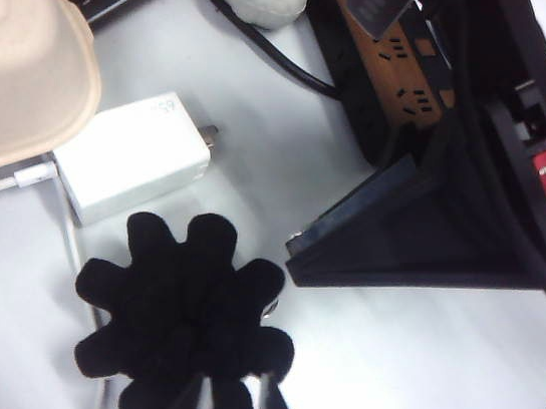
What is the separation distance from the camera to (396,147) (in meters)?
0.220

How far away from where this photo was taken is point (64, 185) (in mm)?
224

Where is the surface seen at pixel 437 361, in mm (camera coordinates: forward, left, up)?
(263, -94, -90)

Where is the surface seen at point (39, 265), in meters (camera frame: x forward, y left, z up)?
(0.216, 0.109, -0.028)

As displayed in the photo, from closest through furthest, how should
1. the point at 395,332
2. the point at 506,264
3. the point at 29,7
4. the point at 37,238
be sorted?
the point at 506,264
the point at 29,7
the point at 37,238
the point at 395,332

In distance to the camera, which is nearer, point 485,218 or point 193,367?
point 485,218

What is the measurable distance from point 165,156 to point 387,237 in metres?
0.123

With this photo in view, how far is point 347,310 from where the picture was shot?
0.257 metres

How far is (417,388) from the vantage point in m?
0.253

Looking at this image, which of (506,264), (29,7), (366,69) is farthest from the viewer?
(366,69)

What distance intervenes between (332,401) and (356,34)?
8.63 inches

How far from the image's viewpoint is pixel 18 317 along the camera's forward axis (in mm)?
205

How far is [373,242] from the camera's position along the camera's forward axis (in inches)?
5.76

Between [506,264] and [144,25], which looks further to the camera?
[144,25]

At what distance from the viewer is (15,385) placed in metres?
0.195

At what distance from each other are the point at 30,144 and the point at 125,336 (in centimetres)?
9.2

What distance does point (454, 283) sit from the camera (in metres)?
0.135

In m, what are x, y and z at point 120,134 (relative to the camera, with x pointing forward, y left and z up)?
(0.219, 0.073, 0.033)

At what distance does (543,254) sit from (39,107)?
18.8 centimetres

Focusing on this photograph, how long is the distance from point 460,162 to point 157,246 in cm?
12.5

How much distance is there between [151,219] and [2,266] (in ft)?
0.243

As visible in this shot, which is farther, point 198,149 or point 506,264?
point 198,149

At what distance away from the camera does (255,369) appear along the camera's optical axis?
0.562 ft
